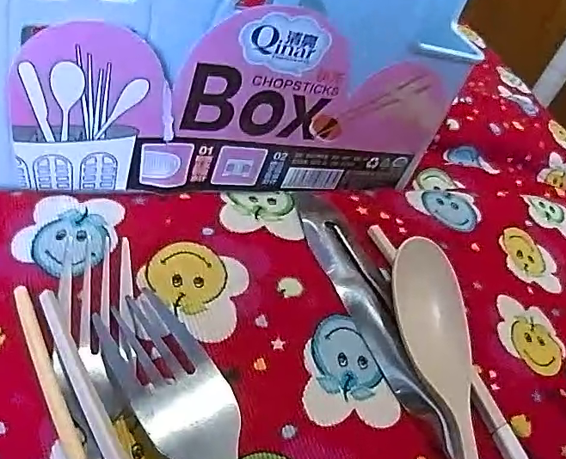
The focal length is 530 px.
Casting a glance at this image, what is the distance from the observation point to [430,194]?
0.781 feet

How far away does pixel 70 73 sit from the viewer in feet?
0.492

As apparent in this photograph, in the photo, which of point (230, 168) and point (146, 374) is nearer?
point (146, 374)

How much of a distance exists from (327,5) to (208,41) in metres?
0.039

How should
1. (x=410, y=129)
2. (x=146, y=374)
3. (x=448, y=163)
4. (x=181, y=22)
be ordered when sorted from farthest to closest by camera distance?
1. (x=448, y=163)
2. (x=410, y=129)
3. (x=181, y=22)
4. (x=146, y=374)

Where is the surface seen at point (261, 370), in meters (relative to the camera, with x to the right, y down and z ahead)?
(-0.006, 0.041, 0.150)

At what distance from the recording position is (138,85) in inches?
6.31

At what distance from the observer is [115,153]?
7.03 inches

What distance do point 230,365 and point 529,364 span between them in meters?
0.117

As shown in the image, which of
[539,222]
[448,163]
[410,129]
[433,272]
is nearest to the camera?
[433,272]

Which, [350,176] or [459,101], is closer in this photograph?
[350,176]

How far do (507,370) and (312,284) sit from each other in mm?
80

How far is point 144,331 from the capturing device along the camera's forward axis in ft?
0.462

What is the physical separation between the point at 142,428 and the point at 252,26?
0.398 ft

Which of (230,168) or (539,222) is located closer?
(230,168)

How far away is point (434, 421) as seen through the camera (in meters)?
0.153

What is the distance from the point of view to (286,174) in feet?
0.691

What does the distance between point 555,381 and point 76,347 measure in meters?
0.172

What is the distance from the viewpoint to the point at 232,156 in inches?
7.69

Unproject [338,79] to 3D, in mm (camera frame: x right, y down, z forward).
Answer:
(19, -54, 184)

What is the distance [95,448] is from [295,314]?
0.244 ft

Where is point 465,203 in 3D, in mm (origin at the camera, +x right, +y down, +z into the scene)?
(85, -15, 240)

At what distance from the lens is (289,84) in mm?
179
